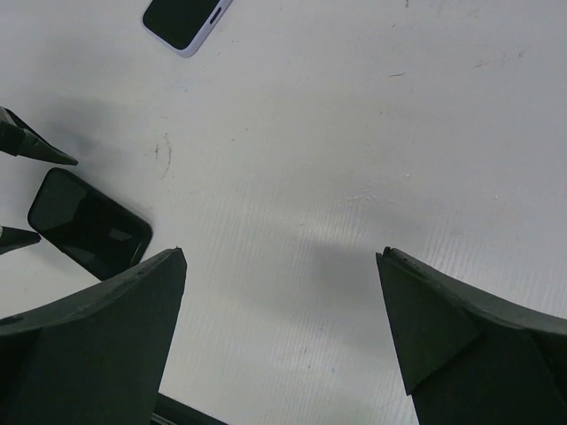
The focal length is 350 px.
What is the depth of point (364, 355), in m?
0.287
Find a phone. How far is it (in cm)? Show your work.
Location: (87, 226)
Edge pixels: (68, 255), (107, 197)
Apparent size = √((107 - 68)² + (255 - 197)²) = 70 px
Physical size ≈ 7.8 cm
Depth = focal length × physical size / apparent size = 350 × 7.8 / 70 = 39.0 cm
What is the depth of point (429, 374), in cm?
10.0
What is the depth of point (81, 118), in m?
0.389
